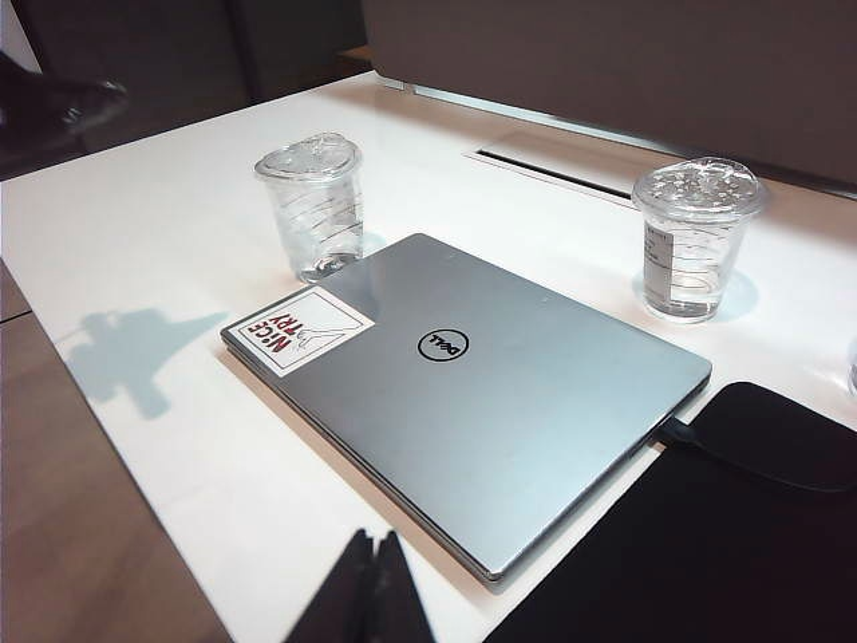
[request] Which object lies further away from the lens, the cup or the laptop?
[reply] the cup
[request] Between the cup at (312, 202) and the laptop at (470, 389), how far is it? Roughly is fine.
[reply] 24cm
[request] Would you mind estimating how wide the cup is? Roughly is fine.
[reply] 8cm
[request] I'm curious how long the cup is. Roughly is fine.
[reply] 12cm
